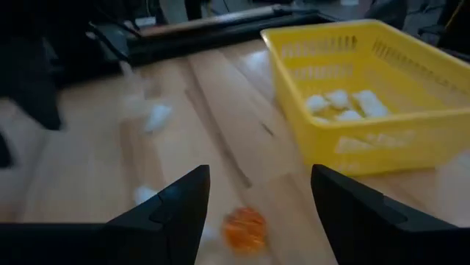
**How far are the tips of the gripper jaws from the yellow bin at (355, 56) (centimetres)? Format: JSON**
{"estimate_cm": 19.2}

